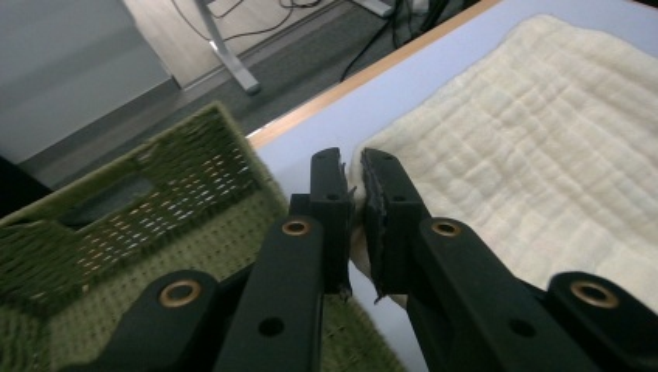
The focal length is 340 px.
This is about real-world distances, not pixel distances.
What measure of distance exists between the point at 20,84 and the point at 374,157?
1.635 m

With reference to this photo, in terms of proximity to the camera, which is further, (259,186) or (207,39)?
(207,39)

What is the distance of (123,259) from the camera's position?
352 mm

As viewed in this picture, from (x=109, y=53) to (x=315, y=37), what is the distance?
2.914 ft

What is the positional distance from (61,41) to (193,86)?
498mm

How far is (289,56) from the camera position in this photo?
1.592 meters

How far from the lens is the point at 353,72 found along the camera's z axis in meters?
1.449

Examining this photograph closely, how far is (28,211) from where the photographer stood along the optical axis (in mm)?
266

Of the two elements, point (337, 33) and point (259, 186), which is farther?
point (337, 33)

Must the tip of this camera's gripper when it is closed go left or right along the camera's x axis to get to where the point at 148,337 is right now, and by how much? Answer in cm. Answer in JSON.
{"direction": "left", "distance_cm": 3.2}

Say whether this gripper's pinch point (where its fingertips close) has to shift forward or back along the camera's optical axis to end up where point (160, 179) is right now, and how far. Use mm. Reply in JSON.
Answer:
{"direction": "forward", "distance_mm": 202}

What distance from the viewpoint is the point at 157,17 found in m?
1.932

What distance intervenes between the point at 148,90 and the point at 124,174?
4.693 feet

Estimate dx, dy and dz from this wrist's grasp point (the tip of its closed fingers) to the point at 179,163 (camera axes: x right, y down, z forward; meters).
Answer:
(-0.143, -0.016, 0.201)

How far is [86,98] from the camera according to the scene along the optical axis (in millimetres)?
1379

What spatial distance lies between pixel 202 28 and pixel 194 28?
4.7 cm

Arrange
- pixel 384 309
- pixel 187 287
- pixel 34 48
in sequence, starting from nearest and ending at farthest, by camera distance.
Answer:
pixel 187 287 < pixel 384 309 < pixel 34 48

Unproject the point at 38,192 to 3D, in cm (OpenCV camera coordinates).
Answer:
(-95.0, 2.2, 109.0)

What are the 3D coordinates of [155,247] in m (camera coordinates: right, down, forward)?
(-0.183, 0.065, 0.355)

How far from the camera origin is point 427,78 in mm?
424

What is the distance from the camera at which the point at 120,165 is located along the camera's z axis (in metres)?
0.279

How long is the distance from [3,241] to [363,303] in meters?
0.297

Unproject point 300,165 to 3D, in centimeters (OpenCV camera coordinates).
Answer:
(-3.3, -2.4, 38.6)

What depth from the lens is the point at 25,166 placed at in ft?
4.609

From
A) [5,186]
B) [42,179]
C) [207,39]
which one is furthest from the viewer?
[207,39]

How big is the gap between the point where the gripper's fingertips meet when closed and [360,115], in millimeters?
315

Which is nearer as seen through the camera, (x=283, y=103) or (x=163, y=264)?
(x=163, y=264)
